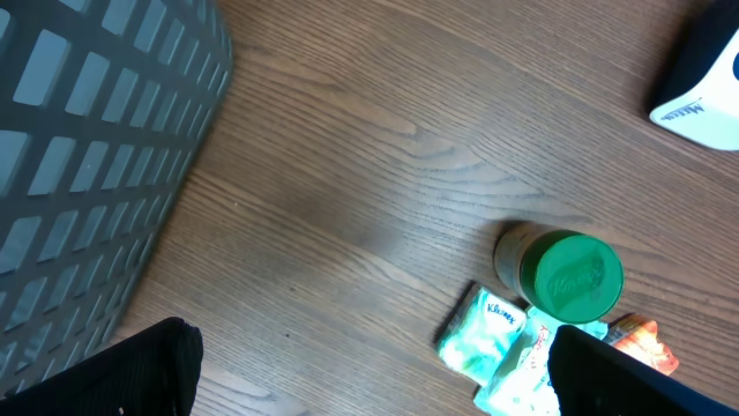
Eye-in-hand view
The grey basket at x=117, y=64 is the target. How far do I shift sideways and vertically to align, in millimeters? left 110, then up 58
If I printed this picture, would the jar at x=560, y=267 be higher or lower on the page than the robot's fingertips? higher
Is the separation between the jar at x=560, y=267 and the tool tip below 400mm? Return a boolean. true
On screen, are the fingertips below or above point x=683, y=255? below
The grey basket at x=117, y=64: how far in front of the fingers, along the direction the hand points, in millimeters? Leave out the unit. 102
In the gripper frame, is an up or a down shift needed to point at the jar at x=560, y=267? down
